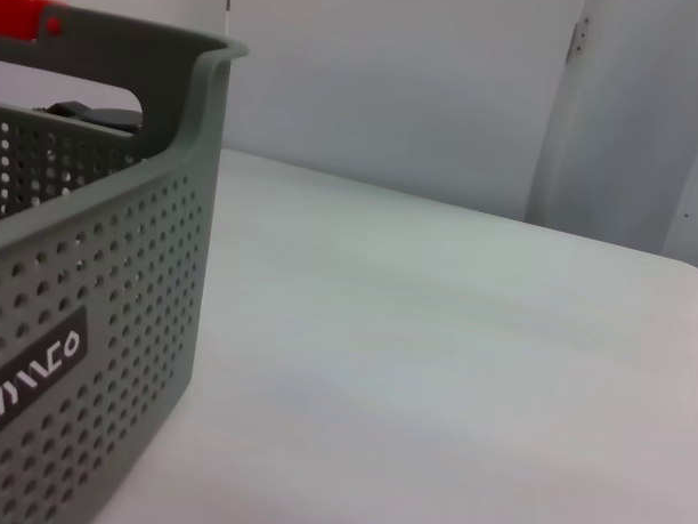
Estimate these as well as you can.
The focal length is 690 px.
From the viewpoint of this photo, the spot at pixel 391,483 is 35.8 cm away.
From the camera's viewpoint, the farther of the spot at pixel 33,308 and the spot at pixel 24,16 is the spot at pixel 24,16.
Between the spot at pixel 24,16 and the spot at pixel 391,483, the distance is 32.5 cm.
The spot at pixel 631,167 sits 92.0 cm from the camera.
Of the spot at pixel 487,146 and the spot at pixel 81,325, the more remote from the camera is the spot at pixel 487,146.
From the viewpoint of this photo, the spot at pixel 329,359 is 46.3 cm away.
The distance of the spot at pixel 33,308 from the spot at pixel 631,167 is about 85.5 cm.
